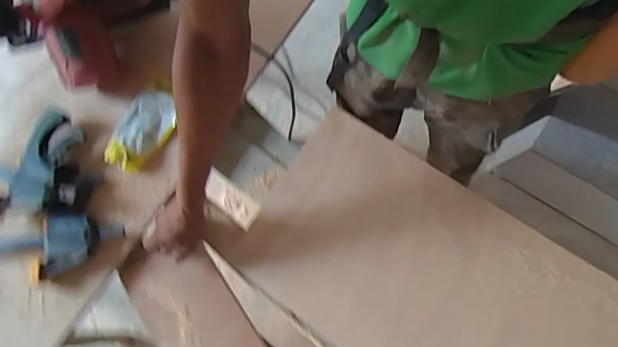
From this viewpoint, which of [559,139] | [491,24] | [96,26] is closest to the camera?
[491,24]

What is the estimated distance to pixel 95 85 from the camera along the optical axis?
631mm

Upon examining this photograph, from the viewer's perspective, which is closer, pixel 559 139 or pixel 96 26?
pixel 96 26

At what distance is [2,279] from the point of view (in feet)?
2.01

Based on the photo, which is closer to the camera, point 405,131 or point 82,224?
point 82,224

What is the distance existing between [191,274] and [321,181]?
0.862 ft

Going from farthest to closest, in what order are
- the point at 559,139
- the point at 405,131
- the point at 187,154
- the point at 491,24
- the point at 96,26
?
1. the point at 405,131
2. the point at 559,139
3. the point at 96,26
4. the point at 187,154
5. the point at 491,24

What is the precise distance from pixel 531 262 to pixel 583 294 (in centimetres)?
8.1

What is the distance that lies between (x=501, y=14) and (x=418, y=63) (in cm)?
18.4

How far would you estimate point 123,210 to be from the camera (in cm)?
63.0

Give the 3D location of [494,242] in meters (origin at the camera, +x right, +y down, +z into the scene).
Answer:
(0.297, 0.112, 0.638)

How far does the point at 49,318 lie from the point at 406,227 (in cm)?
60.0

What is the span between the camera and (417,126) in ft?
4.23

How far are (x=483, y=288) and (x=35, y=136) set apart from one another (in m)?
0.75

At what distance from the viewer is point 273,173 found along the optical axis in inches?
26.77

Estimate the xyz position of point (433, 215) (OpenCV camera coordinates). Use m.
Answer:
(0.205, 0.071, 0.651)

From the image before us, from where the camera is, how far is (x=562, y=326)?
1.951ft

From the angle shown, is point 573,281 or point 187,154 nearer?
point 187,154

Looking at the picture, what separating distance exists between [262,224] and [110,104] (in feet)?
1.12

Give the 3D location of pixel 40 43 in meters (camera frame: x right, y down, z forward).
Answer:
(-0.451, -0.218, 0.643)

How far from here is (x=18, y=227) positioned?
0.63m

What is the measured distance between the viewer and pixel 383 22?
0.55 metres

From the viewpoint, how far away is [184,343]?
611 mm
